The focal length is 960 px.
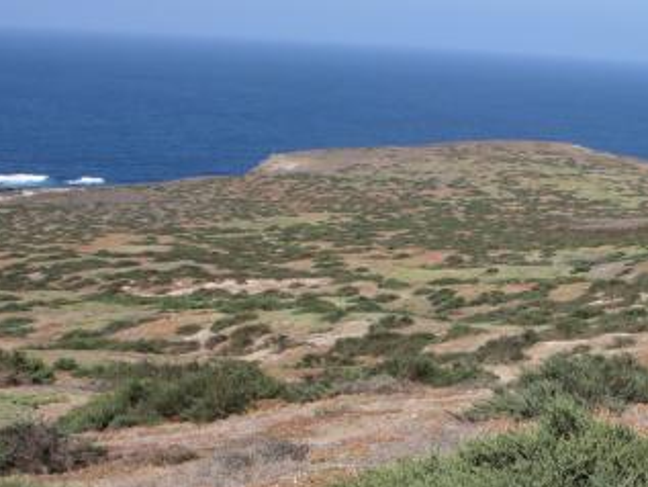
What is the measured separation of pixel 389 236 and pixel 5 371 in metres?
33.7

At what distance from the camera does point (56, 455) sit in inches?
600

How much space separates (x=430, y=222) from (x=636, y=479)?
56441 mm

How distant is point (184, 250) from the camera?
54954mm

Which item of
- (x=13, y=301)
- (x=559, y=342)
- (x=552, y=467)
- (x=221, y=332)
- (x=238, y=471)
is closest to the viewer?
(x=552, y=467)

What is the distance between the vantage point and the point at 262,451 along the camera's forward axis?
13.5m

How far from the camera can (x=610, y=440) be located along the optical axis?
8689mm

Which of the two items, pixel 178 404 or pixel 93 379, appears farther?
pixel 93 379

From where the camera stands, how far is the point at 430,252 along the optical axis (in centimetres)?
5048

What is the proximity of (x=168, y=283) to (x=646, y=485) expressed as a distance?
38.0 m

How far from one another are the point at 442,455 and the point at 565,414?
5.67ft

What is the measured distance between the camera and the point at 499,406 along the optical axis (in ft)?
47.0

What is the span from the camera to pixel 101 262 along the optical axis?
5157 centimetres

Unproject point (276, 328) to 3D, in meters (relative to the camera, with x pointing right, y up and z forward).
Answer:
(-1.45, -2.79, 31.88)

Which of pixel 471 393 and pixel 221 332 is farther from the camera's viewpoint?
pixel 221 332

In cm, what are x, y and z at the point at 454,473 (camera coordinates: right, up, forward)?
(123, -219, 894)

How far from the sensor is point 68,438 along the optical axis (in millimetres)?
16057

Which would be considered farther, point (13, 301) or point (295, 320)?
point (13, 301)

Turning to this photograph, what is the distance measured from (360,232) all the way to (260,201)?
1838cm

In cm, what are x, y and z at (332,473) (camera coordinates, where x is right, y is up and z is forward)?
(10, -278, 1159)

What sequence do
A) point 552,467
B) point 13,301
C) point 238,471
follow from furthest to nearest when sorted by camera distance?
point 13,301 → point 238,471 → point 552,467

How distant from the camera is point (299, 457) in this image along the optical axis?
13.1 metres

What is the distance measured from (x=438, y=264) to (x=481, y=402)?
1221 inches
